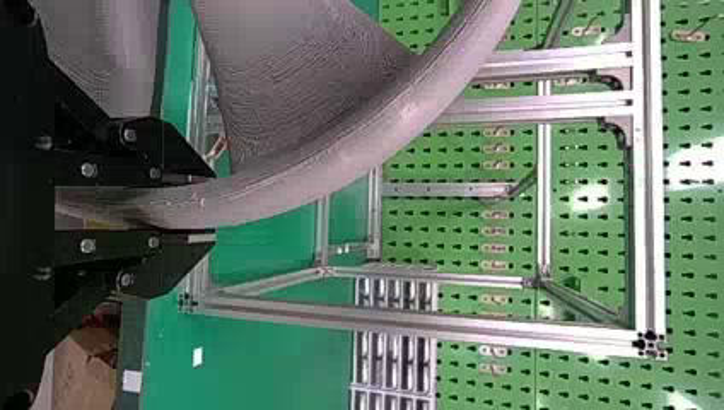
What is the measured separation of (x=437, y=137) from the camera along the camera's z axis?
1171 mm

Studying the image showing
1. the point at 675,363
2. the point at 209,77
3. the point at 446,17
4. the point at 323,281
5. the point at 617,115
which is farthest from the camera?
the point at 446,17

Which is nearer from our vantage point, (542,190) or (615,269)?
(542,190)

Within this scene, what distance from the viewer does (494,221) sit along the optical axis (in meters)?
1.110

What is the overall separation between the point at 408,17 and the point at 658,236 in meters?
1.158

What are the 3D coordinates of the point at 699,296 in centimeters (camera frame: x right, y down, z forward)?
(89.2, 23.4, 96.9)

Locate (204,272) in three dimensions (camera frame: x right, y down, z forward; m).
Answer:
(-0.173, 0.069, 0.399)

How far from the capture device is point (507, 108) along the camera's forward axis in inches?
12.41

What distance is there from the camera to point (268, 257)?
0.574m

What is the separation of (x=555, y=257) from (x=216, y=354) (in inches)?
37.67

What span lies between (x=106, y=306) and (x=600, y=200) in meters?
1.314

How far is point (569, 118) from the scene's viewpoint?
1.003 feet

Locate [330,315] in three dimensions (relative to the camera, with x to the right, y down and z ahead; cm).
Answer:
(-3.1, 10.0, 34.5)

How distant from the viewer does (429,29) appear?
1.209 meters

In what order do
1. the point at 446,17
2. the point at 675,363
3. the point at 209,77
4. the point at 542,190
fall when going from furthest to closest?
the point at 446,17 > the point at 675,363 > the point at 542,190 > the point at 209,77

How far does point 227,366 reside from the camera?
18.61 inches

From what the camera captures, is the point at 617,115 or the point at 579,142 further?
the point at 579,142

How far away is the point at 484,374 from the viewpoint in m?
1.086

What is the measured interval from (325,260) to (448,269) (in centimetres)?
51.2

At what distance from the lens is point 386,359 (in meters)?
1.001

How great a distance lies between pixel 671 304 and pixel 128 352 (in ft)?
4.058

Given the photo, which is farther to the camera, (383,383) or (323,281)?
(383,383)

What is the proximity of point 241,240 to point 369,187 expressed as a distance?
70.9 cm
